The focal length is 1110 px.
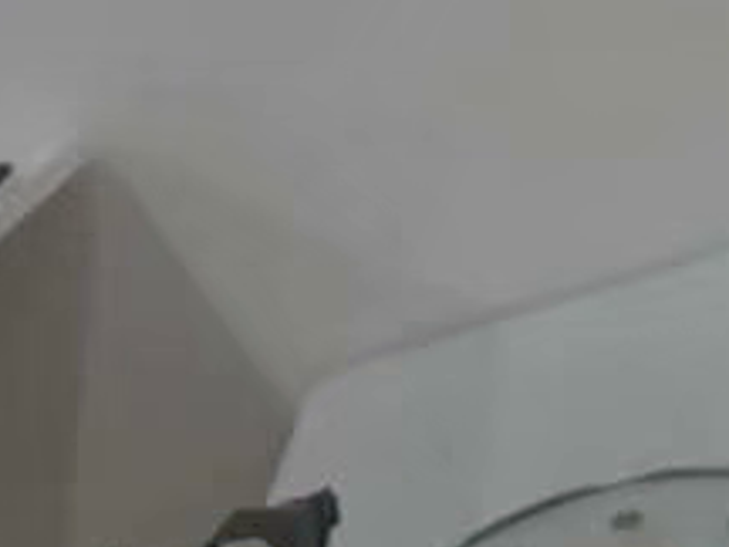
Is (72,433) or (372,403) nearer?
(372,403)

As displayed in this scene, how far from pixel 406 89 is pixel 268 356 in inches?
8.49

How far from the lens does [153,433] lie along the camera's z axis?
825mm

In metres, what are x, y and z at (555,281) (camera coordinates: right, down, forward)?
(0.126, 0.006, 0.719)

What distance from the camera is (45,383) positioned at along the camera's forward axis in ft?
2.693

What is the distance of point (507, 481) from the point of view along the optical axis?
0.565 metres

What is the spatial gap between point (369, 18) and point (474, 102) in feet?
0.265

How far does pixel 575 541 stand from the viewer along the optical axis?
1.569ft

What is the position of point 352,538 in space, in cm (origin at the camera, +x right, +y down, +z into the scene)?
(-0.4, 13.5, 57.9)

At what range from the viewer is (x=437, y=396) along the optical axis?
0.677 m

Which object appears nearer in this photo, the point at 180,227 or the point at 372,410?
the point at 372,410

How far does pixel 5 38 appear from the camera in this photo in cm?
71.7

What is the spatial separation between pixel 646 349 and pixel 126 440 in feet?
1.305

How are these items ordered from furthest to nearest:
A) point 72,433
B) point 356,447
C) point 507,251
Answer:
point 72,433 > point 507,251 > point 356,447

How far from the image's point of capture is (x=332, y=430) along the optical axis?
69.2 cm

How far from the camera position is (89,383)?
81.5 cm

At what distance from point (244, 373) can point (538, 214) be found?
0.236 m

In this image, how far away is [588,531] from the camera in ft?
1.578

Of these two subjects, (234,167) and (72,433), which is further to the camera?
(72,433)

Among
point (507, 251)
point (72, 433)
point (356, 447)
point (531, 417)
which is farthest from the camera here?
point (72, 433)

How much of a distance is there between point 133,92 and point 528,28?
0.822 feet

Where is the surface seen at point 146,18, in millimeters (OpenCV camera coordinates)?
(-130, -155, 695)

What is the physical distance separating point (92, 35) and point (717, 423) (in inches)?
17.30
